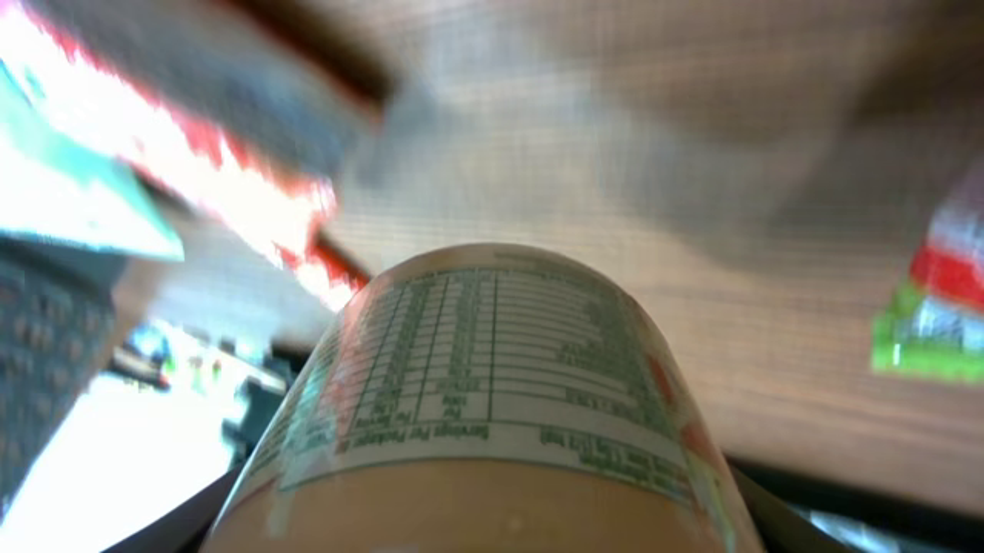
How big is the gap between the gripper tips and the bottle located at (x=492, y=383)?
Answer:
Looks like 1.4 inches.
